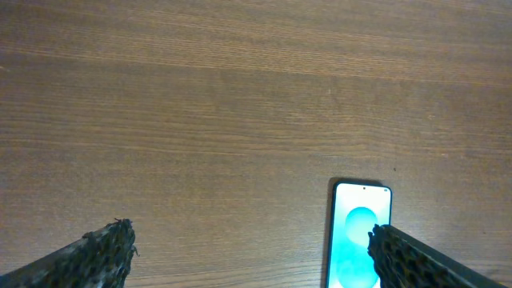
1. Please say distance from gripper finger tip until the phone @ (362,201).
The phone @ (362,201) is 26.6cm away.
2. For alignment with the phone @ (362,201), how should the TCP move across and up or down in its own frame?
Move the gripper 13.2cm right and 13.3cm down.
